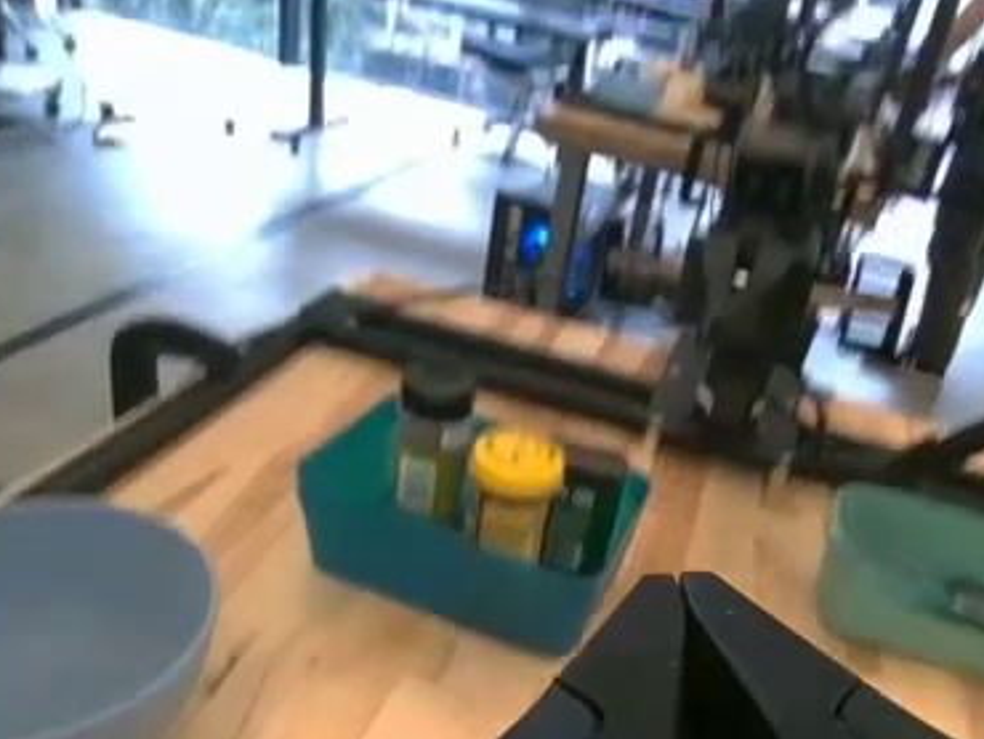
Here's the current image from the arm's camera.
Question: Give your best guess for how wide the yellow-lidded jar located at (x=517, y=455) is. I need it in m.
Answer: 0.040 m

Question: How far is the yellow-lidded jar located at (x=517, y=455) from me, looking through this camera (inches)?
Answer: 17.7 in

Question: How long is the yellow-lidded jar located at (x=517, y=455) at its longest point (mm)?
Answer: 65 mm

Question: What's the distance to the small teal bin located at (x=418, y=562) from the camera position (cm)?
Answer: 47.4 cm

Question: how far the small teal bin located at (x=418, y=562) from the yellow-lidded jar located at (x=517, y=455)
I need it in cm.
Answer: 8.5 cm

